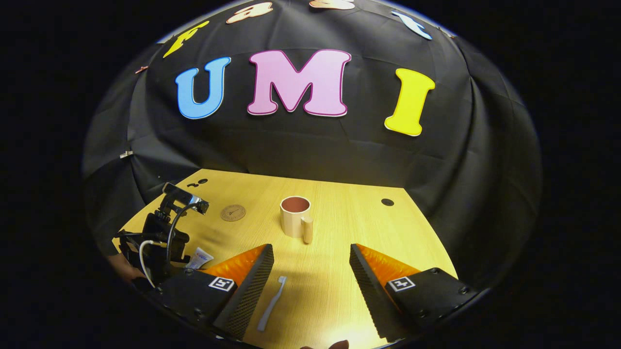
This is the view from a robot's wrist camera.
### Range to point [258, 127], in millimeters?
Looks like 512 millimeters.

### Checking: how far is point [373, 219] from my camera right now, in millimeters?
446 millimeters, roughly.

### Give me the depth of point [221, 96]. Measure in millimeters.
Approximately 417 millimeters.

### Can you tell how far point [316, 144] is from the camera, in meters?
Looks like 0.556 meters.

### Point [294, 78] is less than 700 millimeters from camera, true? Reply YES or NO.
YES

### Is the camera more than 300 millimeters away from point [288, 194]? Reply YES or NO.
YES

